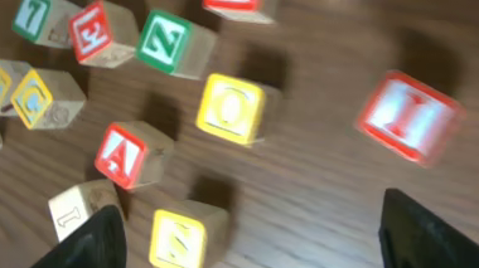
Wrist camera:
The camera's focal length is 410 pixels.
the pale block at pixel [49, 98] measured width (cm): 4.3
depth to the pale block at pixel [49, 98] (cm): 25.6
